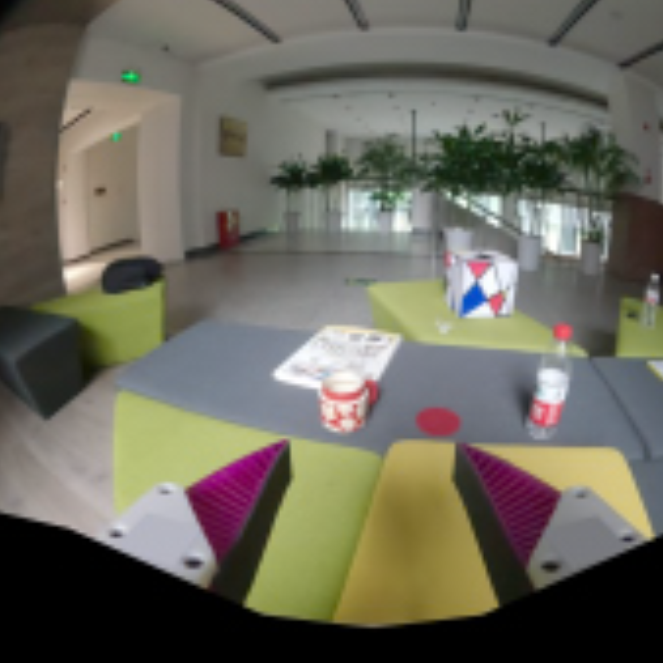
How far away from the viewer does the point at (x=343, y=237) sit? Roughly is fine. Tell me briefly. Somewhere near 19 ft.
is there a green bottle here No
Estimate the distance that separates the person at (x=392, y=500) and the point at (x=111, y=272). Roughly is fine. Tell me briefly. This photo doesn't show any person.
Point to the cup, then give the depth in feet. (x=351, y=398), 2 ft
